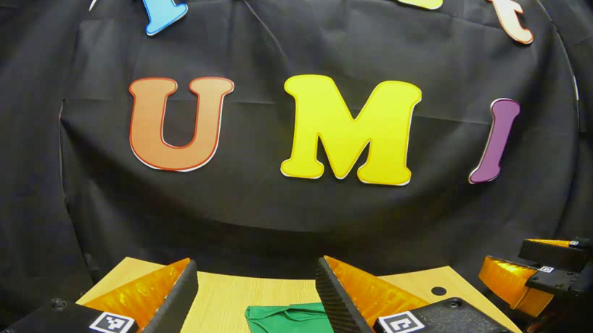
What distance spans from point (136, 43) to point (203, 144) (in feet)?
1.410

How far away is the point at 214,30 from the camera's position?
1.669 ft

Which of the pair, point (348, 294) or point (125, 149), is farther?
point (125, 149)

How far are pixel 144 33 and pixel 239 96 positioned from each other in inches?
15.61

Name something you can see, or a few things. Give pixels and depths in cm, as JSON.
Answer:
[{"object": "black cloth wall", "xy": [255, 210], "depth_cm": 55.3}]

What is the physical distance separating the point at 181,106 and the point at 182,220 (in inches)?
13.43

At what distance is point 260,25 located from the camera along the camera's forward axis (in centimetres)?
51.4

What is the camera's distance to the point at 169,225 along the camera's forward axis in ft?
1.757

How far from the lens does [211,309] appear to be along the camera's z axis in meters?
0.424

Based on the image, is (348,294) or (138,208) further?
(138,208)

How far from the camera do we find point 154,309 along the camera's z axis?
72mm

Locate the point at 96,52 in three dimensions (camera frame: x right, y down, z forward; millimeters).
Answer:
(-590, -419, 433)

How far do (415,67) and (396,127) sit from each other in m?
0.207

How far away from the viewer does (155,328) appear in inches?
2.33

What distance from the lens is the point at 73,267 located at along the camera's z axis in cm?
45.3

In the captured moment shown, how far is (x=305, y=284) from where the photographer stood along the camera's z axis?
577 millimetres

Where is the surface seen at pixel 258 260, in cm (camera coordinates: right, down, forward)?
(-9.3, 28.9, 57.3)
